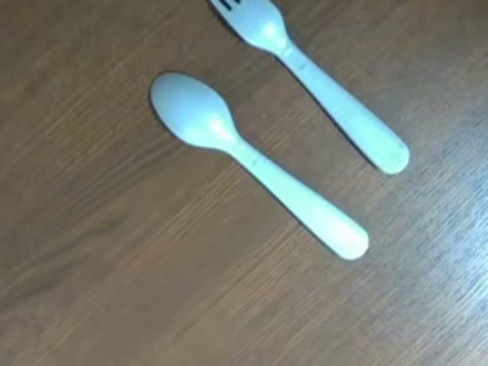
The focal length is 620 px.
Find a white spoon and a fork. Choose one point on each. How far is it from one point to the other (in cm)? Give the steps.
White spoon: at (191, 107), depth ≈ 35.3 cm
Fork: at (239, 0), depth ≈ 35.3 cm
Gap across the image ≈ 6.7 cm
Depth gap = 35.3 − 35.3 = 0.0 cm
Straight-line distance = √(gap across the image² + depth gap²) = √(6.7² + 0.0²) = 6.7 cm
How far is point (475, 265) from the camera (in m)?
0.392
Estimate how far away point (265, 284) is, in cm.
37.7
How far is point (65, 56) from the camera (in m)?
0.350
